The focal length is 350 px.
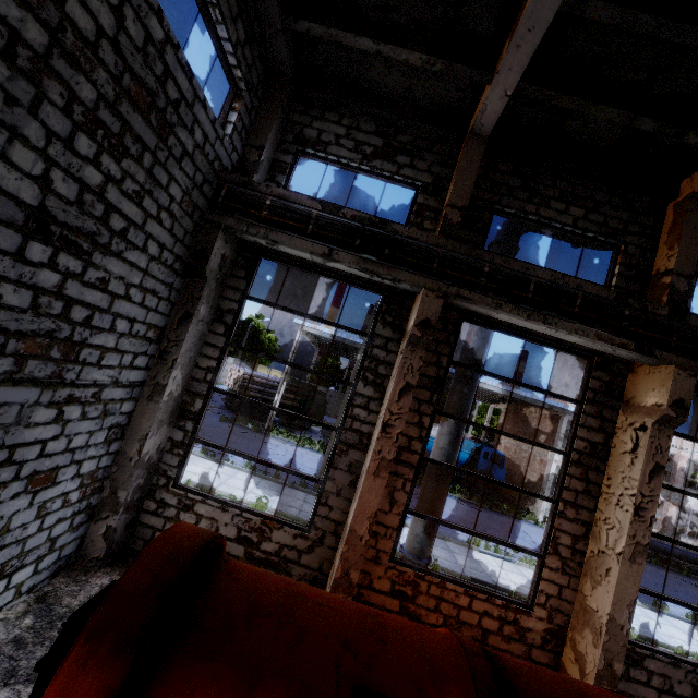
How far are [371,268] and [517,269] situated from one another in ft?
8.76

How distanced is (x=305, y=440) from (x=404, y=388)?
18.9 meters

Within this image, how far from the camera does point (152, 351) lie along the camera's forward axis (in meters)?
6.27

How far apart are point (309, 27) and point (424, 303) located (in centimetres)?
547

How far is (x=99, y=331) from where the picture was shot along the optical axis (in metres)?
4.89

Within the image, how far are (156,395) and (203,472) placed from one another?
817 centimetres

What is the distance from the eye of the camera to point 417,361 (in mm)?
6391

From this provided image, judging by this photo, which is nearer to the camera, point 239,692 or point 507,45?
point 239,692

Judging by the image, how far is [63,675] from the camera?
2488 millimetres

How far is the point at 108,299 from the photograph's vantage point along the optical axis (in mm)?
4867

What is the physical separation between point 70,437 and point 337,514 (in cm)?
464

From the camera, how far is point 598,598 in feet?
20.3

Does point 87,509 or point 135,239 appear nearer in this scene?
point 135,239

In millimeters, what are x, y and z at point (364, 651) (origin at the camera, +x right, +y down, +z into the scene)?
(143, 2737, 3156)

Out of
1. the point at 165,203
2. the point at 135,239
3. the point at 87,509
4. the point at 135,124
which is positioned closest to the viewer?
the point at 135,124

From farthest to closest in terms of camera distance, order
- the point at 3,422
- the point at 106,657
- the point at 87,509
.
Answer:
the point at 87,509, the point at 3,422, the point at 106,657

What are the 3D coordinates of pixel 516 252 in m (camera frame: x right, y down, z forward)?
(4.16, -2.40, 8.67)

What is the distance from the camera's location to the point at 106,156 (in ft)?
13.6

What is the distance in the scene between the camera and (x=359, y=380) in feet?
23.5

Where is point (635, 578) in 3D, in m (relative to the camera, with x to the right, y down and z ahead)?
(4.89, 3.92, 5.96)

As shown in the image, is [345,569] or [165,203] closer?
[165,203]

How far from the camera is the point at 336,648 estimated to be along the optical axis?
3107mm

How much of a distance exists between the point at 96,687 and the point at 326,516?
4.67 meters
